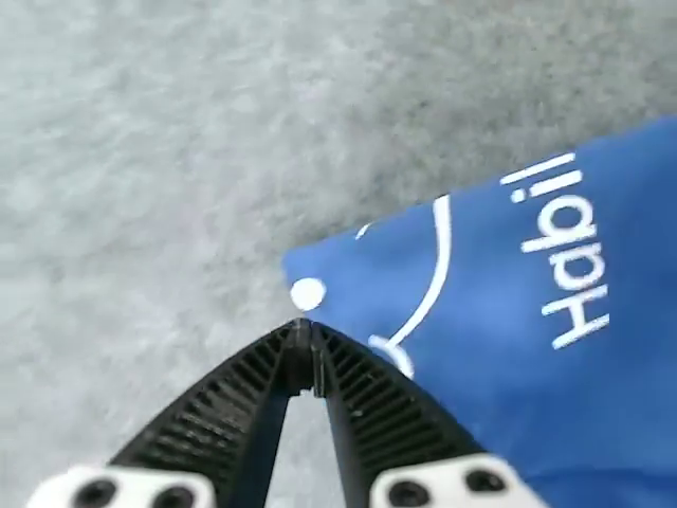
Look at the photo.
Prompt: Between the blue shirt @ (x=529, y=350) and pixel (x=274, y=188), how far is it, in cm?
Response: 10.2 centimeters

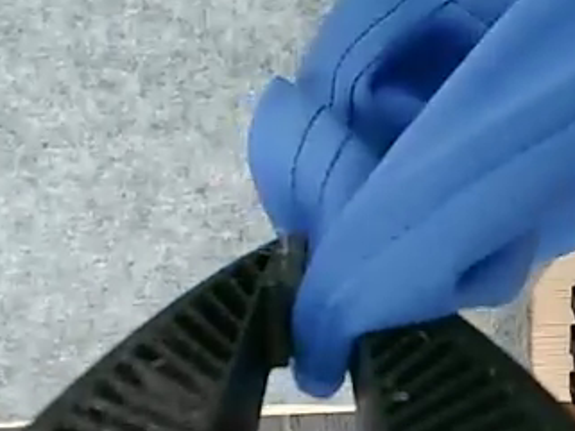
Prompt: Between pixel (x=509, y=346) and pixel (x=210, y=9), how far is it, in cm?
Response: 12.9 centimeters

